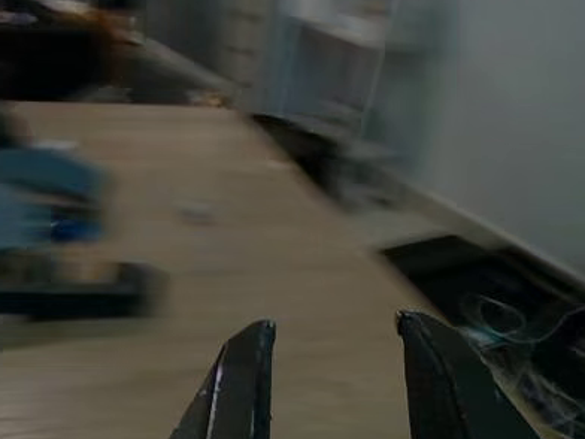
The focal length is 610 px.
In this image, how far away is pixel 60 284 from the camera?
331 mm

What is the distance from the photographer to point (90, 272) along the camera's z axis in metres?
0.374

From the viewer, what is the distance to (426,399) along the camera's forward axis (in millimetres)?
89

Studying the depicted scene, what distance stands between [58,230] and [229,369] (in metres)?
0.358

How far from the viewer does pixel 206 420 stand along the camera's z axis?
78 millimetres

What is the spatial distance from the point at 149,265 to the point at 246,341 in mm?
313

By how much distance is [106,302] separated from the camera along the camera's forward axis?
338mm

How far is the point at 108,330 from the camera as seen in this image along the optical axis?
1.095ft

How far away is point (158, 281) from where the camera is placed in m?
0.380

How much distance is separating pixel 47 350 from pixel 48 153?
171 millimetres

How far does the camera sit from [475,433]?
0.074m

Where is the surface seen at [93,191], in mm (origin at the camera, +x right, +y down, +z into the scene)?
(-151, -21, 459)

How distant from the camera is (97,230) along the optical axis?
425 mm

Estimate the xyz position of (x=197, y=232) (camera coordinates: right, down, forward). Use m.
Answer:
(-0.070, 0.009, 0.445)

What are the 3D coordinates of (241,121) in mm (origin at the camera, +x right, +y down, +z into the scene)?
(-61, -116, 726)
